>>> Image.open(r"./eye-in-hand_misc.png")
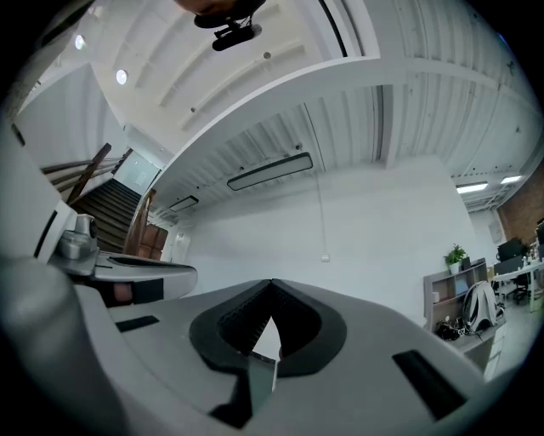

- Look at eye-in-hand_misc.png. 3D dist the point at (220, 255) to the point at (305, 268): 4.9 feet
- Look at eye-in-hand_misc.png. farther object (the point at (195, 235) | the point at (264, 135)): the point at (195, 235)
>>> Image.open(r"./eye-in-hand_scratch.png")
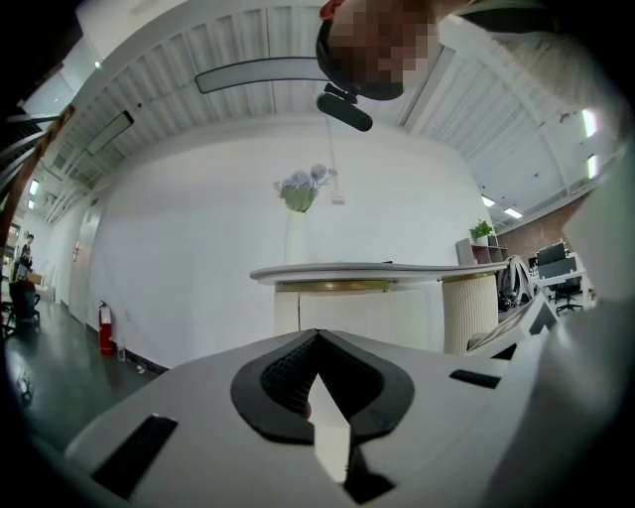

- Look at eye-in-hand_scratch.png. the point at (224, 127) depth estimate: 3.9 feet
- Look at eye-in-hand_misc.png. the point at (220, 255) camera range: 7.0 feet
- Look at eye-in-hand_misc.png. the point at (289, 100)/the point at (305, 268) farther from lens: the point at (305, 268)
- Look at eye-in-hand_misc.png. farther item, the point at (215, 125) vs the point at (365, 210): the point at (365, 210)
